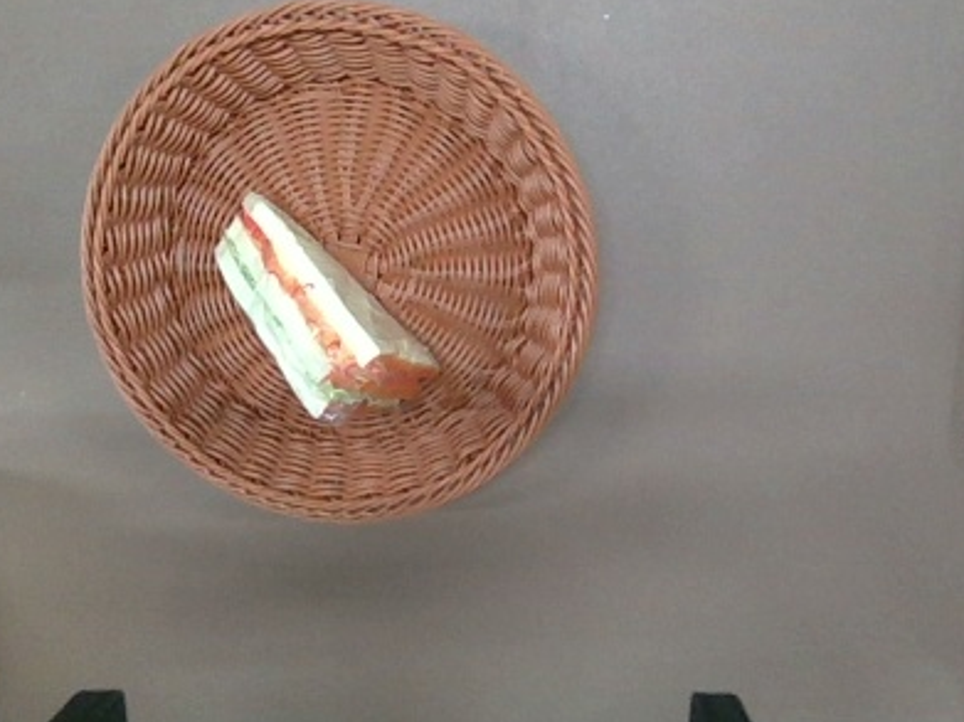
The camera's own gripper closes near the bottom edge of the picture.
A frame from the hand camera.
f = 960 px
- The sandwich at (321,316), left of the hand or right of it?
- I'm going with left.
